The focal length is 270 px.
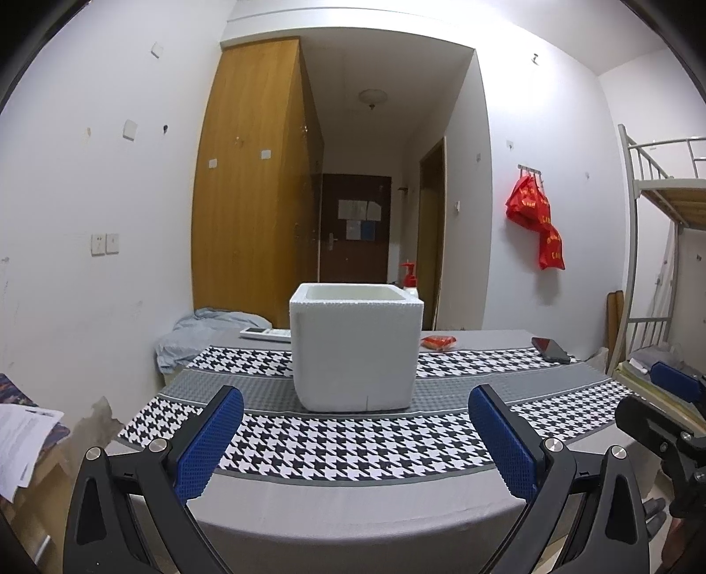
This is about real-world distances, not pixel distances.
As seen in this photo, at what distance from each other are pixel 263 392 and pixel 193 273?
1.48 m

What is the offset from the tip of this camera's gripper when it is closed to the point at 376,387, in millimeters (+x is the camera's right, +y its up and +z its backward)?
(30, -76, -236)

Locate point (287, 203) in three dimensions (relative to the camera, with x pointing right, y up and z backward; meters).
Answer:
(-0.461, 0.700, -1.709)

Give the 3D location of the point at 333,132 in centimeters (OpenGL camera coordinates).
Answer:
(-30.2, 247.8, -327.3)

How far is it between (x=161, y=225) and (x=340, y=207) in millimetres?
3085

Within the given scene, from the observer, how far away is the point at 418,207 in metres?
2.92

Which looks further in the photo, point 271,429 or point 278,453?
point 271,429

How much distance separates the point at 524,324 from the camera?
1.57 meters

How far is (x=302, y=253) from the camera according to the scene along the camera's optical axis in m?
2.57

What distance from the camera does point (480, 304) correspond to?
159.7 centimetres

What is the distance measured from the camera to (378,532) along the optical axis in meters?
0.18

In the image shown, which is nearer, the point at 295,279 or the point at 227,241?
the point at 227,241

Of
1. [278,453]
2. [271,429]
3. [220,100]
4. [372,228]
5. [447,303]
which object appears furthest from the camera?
[372,228]

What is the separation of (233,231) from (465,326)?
166.2 centimetres

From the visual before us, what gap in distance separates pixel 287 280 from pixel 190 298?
0.70 meters

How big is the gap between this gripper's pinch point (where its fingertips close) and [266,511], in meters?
0.19

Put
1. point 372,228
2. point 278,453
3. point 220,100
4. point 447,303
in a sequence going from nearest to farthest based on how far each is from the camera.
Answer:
1. point 278,453
2. point 220,100
3. point 447,303
4. point 372,228

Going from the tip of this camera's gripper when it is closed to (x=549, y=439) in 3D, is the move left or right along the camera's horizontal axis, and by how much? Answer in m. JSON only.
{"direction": "right", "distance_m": 0.062}

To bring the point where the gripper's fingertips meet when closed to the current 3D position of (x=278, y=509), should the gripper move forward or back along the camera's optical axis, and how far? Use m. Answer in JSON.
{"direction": "forward", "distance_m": 0.066}

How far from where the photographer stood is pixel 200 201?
142.7cm

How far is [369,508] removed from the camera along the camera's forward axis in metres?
0.21

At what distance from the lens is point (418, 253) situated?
118.81 inches

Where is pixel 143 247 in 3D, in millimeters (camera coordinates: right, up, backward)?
(-1034, 294, -1008)

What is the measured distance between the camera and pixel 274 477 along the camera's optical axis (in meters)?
0.24

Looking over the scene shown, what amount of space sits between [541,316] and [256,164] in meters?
2.11

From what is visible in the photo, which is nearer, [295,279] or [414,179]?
[295,279]

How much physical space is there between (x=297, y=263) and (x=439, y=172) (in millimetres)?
1733
